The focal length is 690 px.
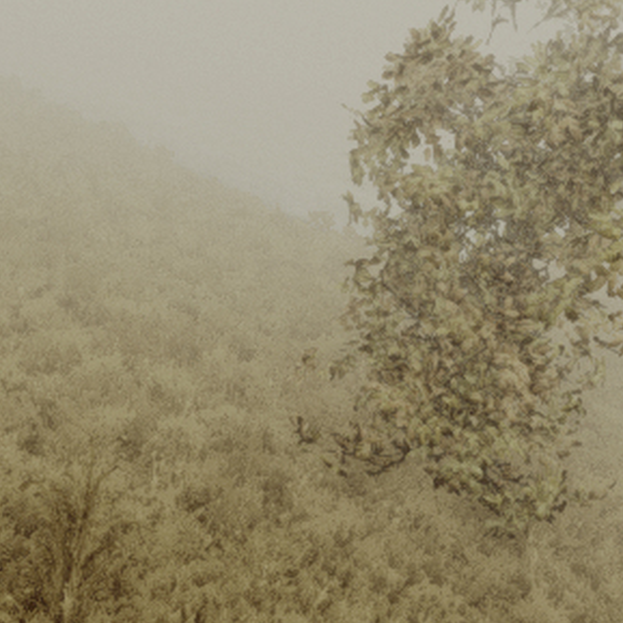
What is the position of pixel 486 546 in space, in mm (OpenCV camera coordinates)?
(1803, 2459, 7719)

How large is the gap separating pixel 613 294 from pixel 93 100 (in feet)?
87.0

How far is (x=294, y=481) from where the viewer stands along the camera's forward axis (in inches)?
293

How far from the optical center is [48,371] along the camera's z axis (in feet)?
27.7

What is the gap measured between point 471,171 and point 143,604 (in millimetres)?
4404

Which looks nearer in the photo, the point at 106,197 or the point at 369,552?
the point at 369,552

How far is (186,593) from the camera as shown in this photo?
581 cm

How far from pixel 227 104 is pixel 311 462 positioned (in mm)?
32537

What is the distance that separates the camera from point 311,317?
11.4 m

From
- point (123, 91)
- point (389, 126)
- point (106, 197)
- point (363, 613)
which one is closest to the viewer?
point (389, 126)

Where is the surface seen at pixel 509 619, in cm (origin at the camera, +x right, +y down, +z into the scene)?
(179, 282, 680)

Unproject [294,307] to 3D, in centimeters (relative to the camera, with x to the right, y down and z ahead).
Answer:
(-34, -11, 1179)

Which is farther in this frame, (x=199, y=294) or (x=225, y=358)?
(x=199, y=294)

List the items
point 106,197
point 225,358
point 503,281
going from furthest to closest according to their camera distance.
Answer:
point 106,197 > point 225,358 > point 503,281

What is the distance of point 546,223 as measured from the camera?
5.93 m

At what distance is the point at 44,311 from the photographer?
29.4 ft

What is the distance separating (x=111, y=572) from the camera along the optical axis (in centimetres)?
582

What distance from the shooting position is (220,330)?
10327 mm

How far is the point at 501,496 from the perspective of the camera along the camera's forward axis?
6569 millimetres

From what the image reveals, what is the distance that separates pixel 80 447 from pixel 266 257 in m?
7.60

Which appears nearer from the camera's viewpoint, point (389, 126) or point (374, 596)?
point (389, 126)
